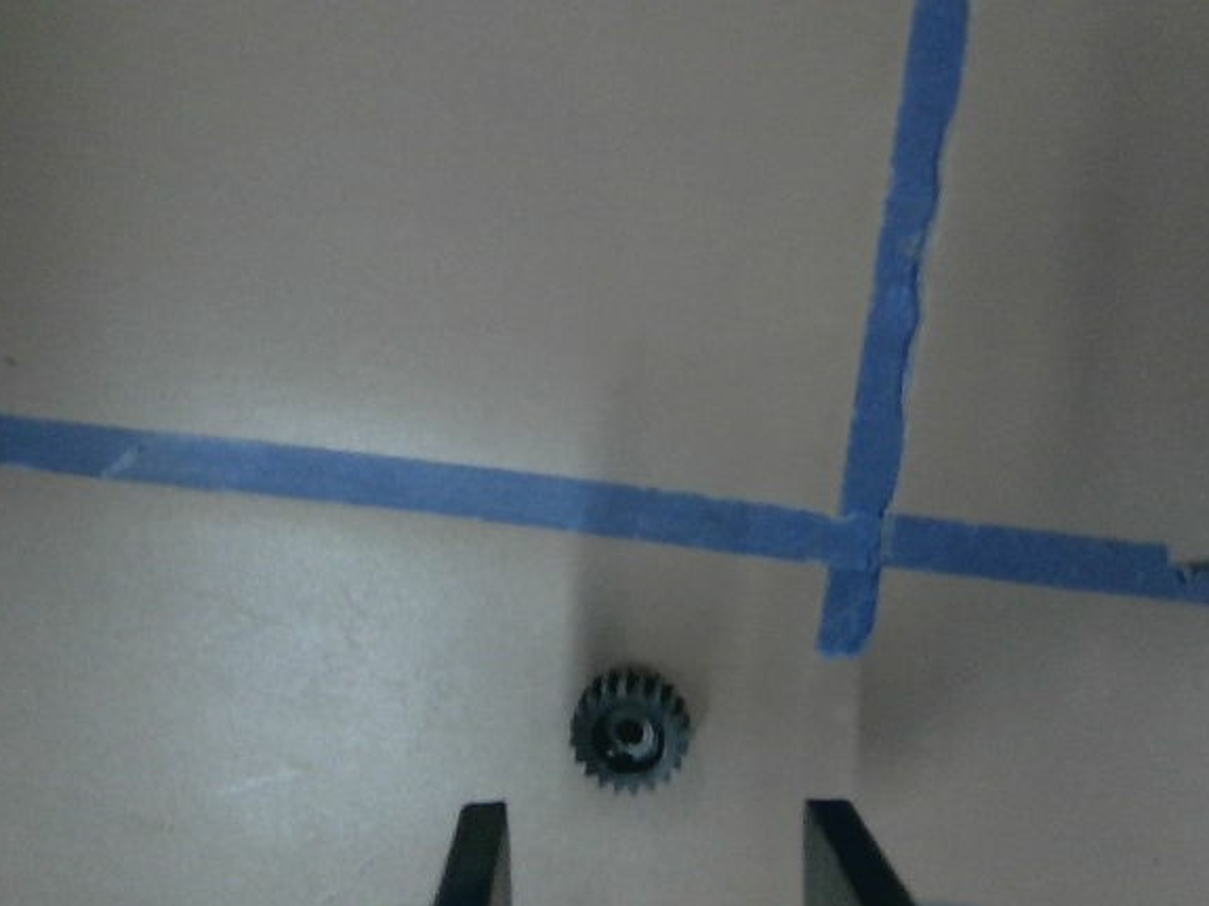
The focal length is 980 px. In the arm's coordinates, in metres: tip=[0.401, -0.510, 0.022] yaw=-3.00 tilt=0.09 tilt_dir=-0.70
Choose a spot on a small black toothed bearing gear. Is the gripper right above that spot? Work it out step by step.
Small black toothed bearing gear: at (629, 732)
Where the gripper would land: (653, 798)
Offset right in the picture: about -0.004 m
Offset up in the picture: about 0.014 m
Picture right, in the arm's axes = (cos(yaw), sin(yaw)) = (cos(-3.00), sin(-3.00)) = (-0.990, -0.141)
Picture up, in the arm's axes = (-sin(yaw), cos(yaw)) = (0.141, -0.990)
Move = offset right * picture right + offset up * picture up = -0.004 * (-0.990, -0.141) + 0.014 * (0.141, -0.990) = (0.006, -0.013) m
Target = tip + move = (0.401, -0.510) + (0.006, -0.013) = (0.407, -0.523) m
Distance to move = sqrt(0.006^2 + (-0.013)^2) = 0.014 m
Lined up (within 0.02 m)? 0.014 < 0.02, so yes
